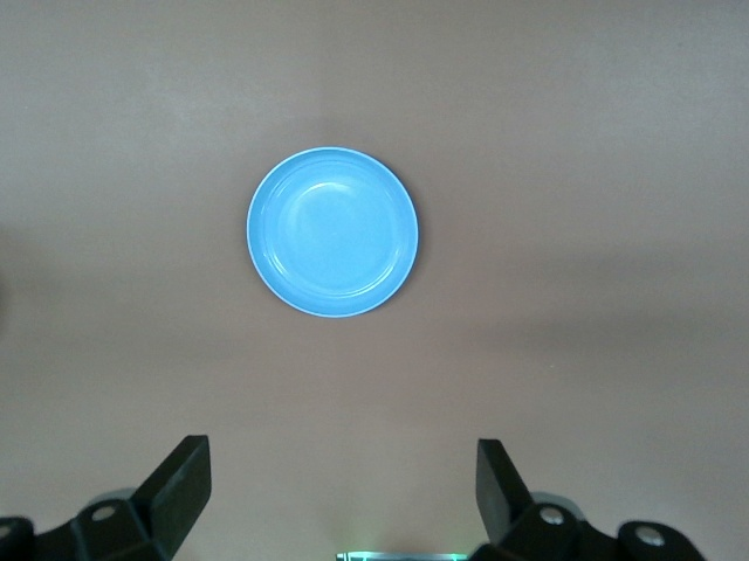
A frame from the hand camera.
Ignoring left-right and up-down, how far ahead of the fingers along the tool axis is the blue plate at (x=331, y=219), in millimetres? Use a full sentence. Looking down the gripper's axis, the fingertips are behind the blue plate at (x=331, y=219) by 388 millimetres.
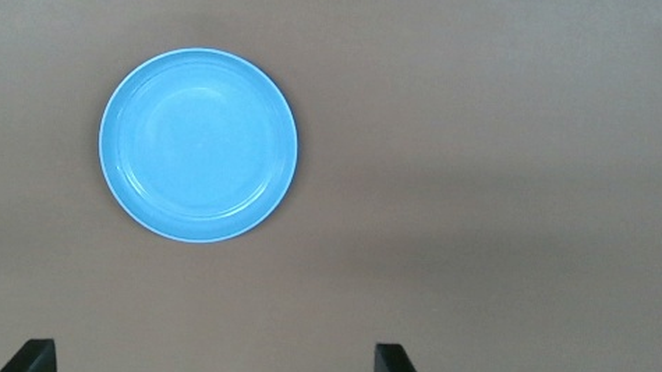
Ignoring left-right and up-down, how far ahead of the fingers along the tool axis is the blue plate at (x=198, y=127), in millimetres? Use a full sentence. Looking down the gripper's axis, the fingertips are behind the blue plate at (x=198, y=127) by 402 millimetres.
